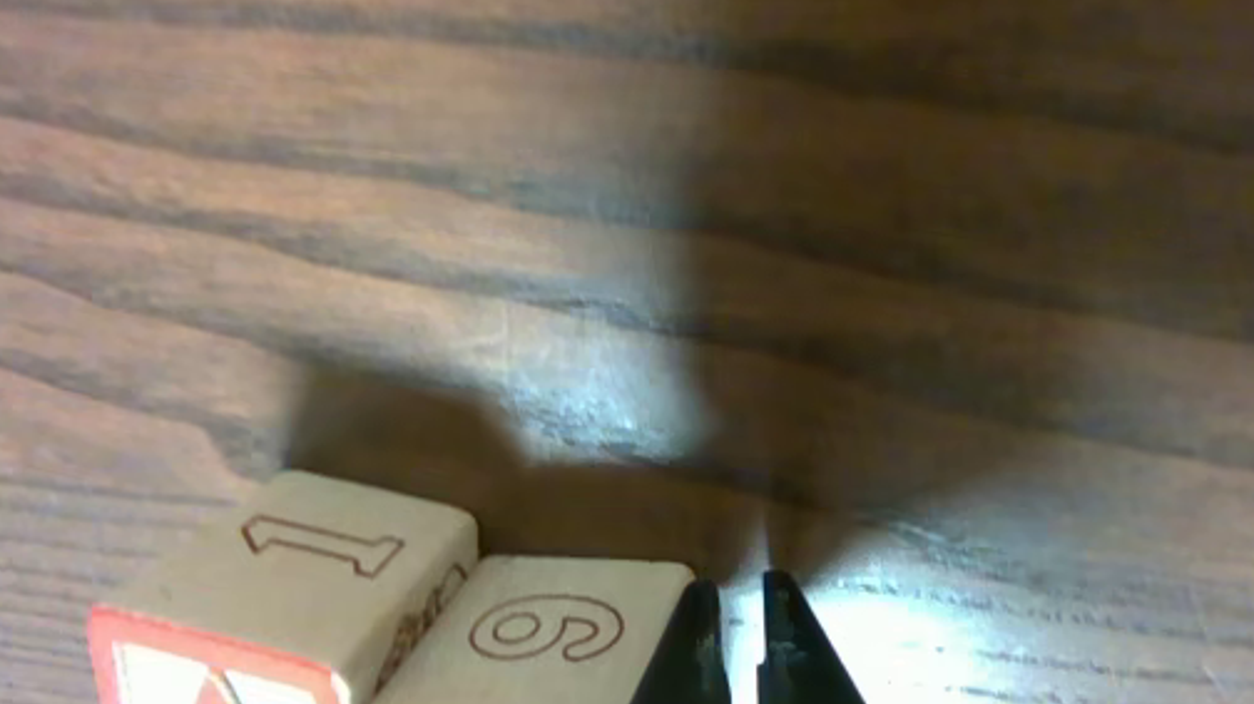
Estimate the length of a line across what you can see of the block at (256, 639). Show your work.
Physical span ≈ 3.5 cm
Edge pixels: (90, 639), (419, 639)
Span in the image = 419 - 90 = 329 px
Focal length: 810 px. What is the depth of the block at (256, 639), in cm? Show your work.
Distance from the camera = focal length × physical span / span in the image = 810 × 3.5 / 329 = 8.6 cm
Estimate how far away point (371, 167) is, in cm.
9.2
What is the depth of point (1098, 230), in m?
0.081
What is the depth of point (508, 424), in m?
0.101
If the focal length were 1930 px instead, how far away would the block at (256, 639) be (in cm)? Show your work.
Distance from the camera = focal length × physical span / span in the image = 1930 × 3.5 / 329 = 20.5 cm
